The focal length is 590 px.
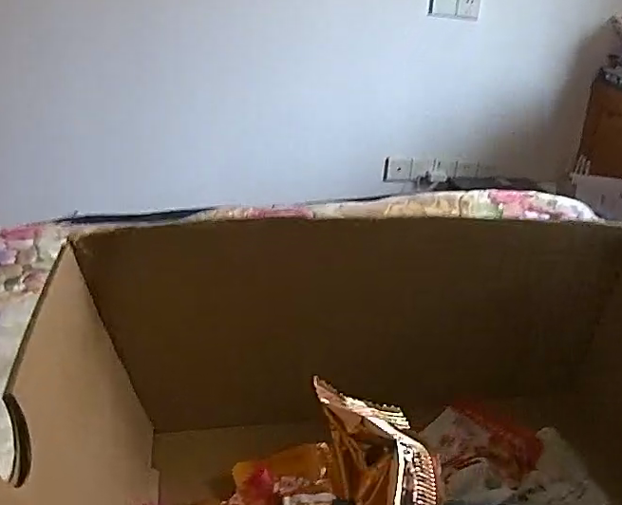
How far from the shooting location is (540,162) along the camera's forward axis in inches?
82.92

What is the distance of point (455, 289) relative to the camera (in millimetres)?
298

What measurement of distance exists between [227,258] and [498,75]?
1.885 m

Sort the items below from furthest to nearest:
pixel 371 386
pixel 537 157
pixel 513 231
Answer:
pixel 537 157, pixel 371 386, pixel 513 231

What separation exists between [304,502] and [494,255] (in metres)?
0.156

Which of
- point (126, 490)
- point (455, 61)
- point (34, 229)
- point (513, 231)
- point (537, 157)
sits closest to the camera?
point (126, 490)

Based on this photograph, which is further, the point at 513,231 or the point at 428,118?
the point at 428,118

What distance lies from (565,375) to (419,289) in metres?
0.128

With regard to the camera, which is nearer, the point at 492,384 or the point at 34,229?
the point at 492,384

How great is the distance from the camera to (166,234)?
0.864 feet

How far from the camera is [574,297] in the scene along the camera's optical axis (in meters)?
0.311

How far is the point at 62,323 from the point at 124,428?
2.75 inches

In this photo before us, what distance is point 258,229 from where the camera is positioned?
26.9cm

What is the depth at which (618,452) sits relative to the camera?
29.4 cm

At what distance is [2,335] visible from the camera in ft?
2.579

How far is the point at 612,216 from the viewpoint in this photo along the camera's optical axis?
1794 mm

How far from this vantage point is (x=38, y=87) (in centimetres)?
167.1

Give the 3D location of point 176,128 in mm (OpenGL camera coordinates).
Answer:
(-439, 409, -1835)

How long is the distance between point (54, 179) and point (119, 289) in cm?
175.5

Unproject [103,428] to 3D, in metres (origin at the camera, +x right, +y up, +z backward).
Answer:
(-0.092, -0.072, -0.234)

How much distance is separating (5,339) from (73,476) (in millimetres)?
695

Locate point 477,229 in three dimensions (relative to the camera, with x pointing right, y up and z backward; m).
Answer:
(0.082, 0.013, -0.284)

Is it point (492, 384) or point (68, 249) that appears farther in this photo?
point (492, 384)
